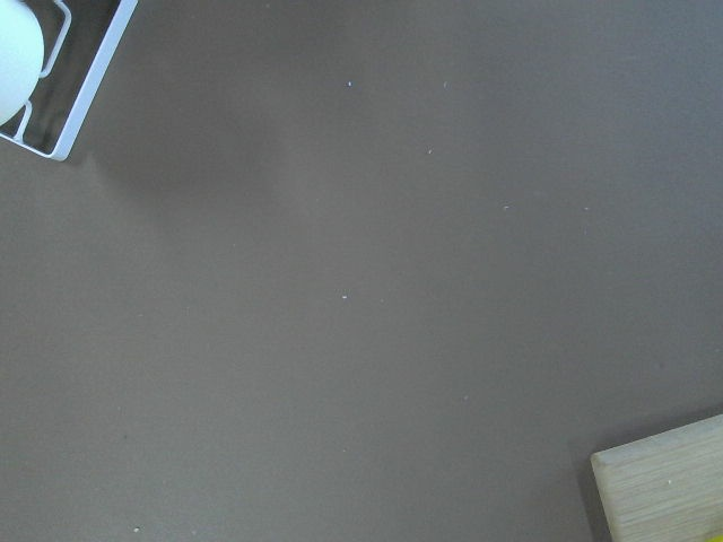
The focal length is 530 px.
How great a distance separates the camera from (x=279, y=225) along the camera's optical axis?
34.2 cm

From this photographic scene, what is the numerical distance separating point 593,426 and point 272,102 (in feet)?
0.979

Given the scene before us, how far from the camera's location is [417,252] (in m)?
0.343

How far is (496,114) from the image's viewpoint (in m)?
0.340

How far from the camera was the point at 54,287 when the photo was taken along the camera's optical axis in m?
0.343

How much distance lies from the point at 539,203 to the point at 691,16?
15.6cm

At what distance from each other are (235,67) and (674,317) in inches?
12.99

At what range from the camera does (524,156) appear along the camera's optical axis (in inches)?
13.43

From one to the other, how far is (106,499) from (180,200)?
0.204 metres

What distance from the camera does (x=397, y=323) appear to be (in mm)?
344

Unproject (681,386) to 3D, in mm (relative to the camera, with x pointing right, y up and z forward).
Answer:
(211, -74, 346)

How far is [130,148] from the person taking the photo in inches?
13.42

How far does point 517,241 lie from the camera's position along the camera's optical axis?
1.125 ft

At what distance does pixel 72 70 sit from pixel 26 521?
0.297 m

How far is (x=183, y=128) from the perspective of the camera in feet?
1.117

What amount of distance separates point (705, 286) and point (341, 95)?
0.269 m

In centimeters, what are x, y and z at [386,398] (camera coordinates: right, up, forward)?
(1.6, -8.2, 34.6)

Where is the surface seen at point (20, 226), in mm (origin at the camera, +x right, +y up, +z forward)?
(-223, 31, 342)
